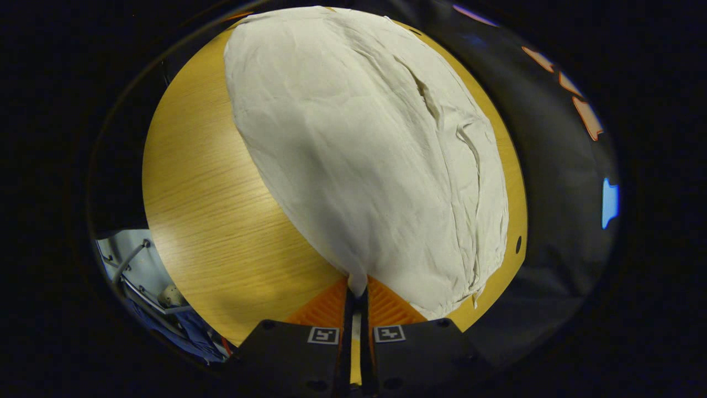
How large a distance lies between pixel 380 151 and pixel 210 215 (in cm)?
14.3

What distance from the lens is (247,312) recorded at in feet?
0.32

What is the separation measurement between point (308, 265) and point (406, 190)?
0.11 metres

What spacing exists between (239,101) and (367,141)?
11.4 centimetres

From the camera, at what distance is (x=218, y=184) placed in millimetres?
97

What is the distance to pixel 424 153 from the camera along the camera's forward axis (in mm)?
160

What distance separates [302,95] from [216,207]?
0.380ft

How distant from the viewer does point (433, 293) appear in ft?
0.57

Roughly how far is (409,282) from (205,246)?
18.4 cm

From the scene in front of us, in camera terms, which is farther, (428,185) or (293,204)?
(428,185)

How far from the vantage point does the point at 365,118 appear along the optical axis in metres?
0.14

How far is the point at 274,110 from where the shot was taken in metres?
0.11

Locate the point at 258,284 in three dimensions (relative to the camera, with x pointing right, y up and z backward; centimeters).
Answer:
(-7.1, -6.8, -10.5)

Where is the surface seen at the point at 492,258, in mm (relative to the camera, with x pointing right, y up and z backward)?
(222, -100, -209)

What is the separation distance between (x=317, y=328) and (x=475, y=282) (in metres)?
0.26

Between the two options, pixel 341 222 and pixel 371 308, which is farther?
pixel 341 222

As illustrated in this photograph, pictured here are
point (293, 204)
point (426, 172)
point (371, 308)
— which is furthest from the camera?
point (426, 172)

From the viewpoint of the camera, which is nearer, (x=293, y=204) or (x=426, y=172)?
(x=293, y=204)

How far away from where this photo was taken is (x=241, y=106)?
0.10m

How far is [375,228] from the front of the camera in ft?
0.46

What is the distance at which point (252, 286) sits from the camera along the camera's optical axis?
10.2 centimetres

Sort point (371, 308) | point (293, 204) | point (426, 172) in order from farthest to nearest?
point (426, 172) → point (293, 204) → point (371, 308)

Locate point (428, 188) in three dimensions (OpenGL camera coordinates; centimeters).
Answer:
(7.2, 1.7, -16.2)
